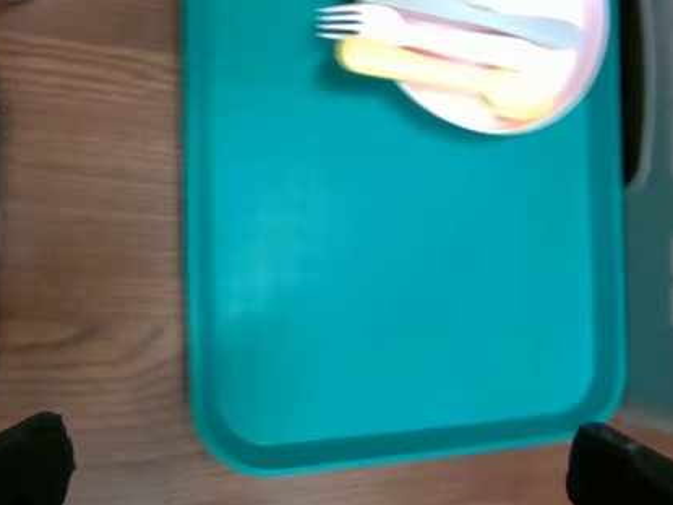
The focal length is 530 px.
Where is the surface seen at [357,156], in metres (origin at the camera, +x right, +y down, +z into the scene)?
(0.013, -0.062, 0.341)

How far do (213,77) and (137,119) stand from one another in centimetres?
5.2

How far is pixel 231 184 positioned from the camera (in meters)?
0.317

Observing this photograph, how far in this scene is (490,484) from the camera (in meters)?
0.367

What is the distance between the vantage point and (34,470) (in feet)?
0.271

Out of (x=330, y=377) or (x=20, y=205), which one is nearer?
(x=20, y=205)

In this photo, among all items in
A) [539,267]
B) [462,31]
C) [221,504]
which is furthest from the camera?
[539,267]

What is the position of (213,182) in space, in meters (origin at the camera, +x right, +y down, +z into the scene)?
(-0.074, -0.042, 0.313)

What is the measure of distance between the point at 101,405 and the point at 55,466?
0.228 m

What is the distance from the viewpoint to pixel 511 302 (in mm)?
372

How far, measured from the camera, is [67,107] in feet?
0.963

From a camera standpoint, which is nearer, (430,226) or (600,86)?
(430,226)

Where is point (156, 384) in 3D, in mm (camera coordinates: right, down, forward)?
(-105, 77, 304)

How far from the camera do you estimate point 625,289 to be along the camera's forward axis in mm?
385

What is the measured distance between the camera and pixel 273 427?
320 millimetres

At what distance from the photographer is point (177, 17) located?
313 millimetres

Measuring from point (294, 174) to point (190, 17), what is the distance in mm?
109

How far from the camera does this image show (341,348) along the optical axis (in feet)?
1.098

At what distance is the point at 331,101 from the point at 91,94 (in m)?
0.143

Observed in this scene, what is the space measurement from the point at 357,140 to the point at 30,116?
192 millimetres

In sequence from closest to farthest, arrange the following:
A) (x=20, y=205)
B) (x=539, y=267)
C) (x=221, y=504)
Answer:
(x=20, y=205) < (x=221, y=504) < (x=539, y=267)

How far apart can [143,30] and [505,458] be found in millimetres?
366
